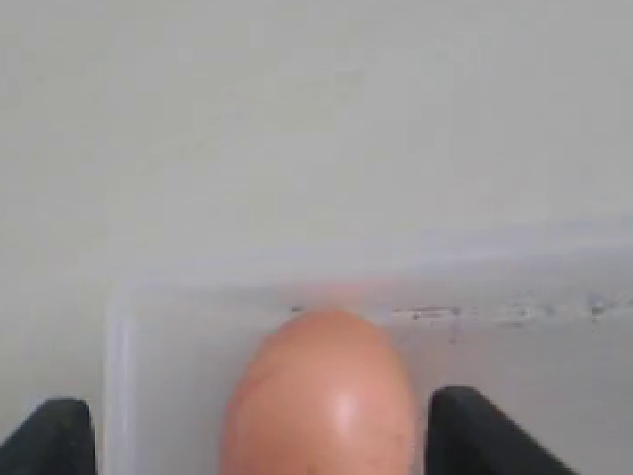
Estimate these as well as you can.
Of the surface at column 612, row 25 and the egg located at column 320, row 445, the shallower in depth is the egg located at column 320, row 445.
The depth of the surface at column 143, row 134 is 0.28 m.
The surface at column 544, row 24 lies at roughly 0.21 m from the camera.
As far as I can tell, the surface at column 498, row 450 is 0.10 m from the camera.
